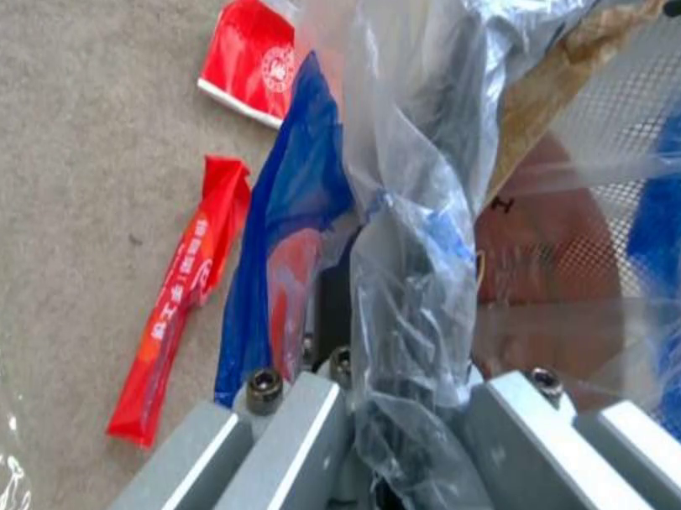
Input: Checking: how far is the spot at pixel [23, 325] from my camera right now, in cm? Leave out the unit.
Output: 34.6
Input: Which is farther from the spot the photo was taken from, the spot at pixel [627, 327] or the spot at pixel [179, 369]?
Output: spot at pixel [179, 369]
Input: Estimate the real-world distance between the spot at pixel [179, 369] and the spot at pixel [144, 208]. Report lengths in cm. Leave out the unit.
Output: 12.7
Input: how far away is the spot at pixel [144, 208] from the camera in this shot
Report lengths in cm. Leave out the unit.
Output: 41.2
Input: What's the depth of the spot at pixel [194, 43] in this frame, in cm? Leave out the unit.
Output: 47.9
